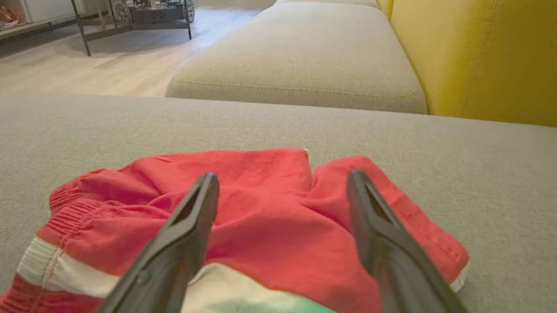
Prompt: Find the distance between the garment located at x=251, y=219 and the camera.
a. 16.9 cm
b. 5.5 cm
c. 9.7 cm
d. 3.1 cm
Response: a.

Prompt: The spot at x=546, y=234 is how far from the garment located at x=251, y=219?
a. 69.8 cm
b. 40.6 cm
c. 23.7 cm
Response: c.

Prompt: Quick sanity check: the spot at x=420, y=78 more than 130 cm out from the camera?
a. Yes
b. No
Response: b.

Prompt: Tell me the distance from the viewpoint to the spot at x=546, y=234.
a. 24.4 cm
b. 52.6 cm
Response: a.

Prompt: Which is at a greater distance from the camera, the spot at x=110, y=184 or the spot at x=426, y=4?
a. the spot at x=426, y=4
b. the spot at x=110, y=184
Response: a.

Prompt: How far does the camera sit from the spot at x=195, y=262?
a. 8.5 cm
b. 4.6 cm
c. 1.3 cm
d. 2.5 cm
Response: a.

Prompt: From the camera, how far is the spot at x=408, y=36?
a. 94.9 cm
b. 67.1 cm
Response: a.

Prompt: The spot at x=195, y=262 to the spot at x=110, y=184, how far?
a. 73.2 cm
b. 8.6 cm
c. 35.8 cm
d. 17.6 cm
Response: d.

